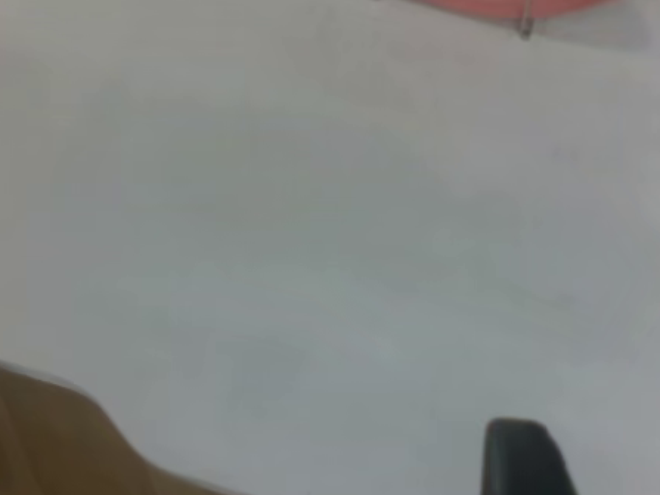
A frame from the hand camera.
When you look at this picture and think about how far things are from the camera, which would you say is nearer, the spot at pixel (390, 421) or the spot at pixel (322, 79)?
the spot at pixel (390, 421)

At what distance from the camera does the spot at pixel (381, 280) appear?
0.440 metres

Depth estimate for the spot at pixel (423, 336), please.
0.429 metres

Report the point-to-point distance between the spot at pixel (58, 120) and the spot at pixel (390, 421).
0.232 metres

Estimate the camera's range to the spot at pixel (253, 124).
0.472 metres

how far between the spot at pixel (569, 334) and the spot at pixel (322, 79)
0.185 metres

